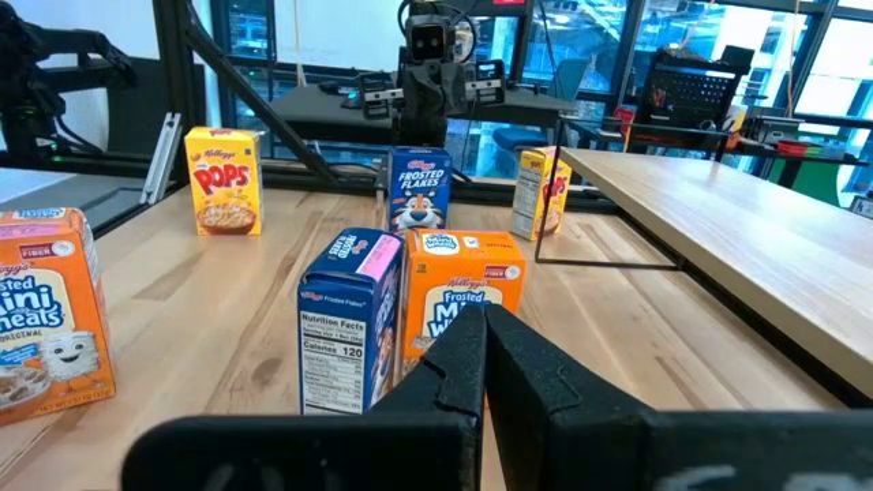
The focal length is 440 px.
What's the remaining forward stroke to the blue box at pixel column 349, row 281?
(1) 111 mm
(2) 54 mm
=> 1
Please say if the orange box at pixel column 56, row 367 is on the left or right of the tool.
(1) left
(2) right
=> 1
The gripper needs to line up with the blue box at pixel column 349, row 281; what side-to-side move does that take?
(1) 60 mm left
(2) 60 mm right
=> 1
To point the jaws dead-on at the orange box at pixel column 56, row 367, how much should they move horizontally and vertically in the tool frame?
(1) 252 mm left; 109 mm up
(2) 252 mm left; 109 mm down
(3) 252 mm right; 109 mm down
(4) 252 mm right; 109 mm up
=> 2
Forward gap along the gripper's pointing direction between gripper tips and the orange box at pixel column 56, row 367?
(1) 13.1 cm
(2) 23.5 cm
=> 1
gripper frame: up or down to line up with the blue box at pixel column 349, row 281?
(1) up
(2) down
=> 2
